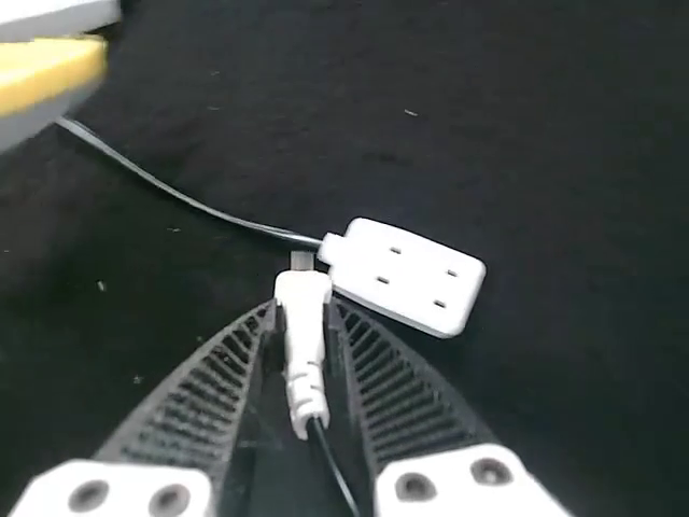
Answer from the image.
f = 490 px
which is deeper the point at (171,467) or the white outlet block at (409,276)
the white outlet block at (409,276)

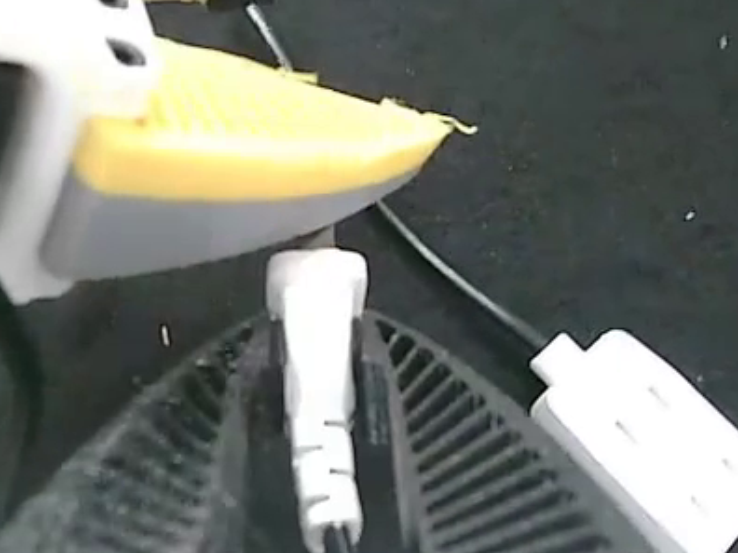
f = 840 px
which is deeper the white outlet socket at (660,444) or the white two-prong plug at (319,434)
the white outlet socket

